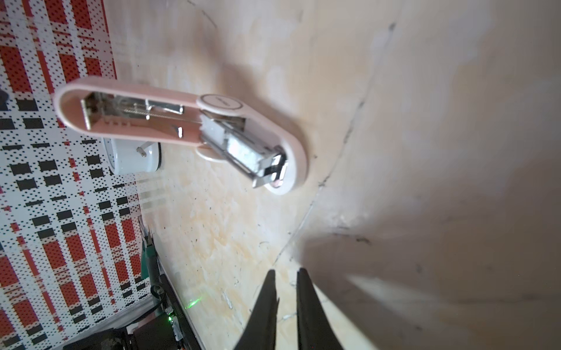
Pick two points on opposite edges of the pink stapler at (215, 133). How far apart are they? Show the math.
Physical size ≈ 10.3 cm
Edges: (64, 86), (306, 162)
Apparent size = √((306 - 64)² + (162 - 86)²) = 254 px
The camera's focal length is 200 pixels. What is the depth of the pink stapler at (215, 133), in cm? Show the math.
Depth = focal length · physical size / apparent size = 200 · 10.3 / 254 = 8.1 cm
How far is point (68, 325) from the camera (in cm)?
51.5
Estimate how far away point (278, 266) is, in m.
0.12
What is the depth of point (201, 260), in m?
0.22
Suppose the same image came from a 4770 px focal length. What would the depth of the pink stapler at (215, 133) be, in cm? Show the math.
Depth = focal length · physical size / apparent size = 4770 · 10.3 / 254 = 193.4 cm
